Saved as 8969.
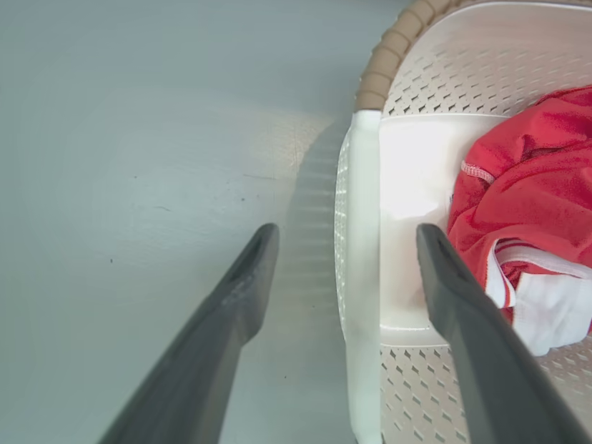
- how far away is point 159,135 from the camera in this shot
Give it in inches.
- approximately 9.1 inches
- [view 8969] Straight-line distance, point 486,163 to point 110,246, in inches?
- approximately 9.5 inches
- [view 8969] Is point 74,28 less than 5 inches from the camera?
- nope
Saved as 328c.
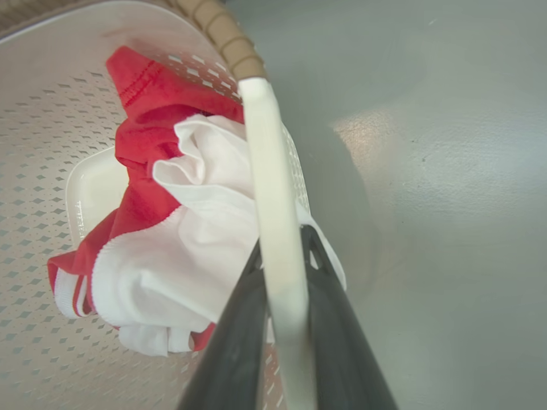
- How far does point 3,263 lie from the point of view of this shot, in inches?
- approximately 8.6 inches
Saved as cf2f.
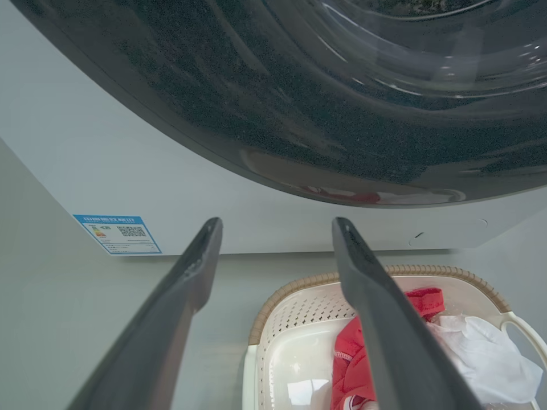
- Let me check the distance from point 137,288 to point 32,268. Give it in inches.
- approximately 5.8 inches
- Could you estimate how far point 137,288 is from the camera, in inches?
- approximately 15.0 inches
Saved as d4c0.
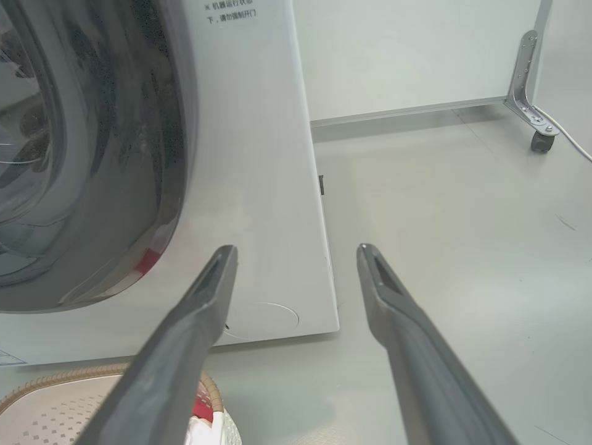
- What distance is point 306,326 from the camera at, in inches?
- approximately 17.1 inches
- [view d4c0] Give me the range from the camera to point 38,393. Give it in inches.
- approximately 13.4 inches
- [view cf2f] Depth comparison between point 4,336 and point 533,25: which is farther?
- point 4,336
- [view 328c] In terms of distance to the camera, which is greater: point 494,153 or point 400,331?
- point 400,331
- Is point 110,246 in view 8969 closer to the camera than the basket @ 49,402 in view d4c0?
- yep
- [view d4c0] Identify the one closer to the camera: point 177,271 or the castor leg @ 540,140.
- point 177,271
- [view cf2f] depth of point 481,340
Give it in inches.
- approximately 11.7 inches
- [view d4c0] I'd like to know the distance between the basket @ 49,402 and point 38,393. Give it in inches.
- approximately 0.6 inches
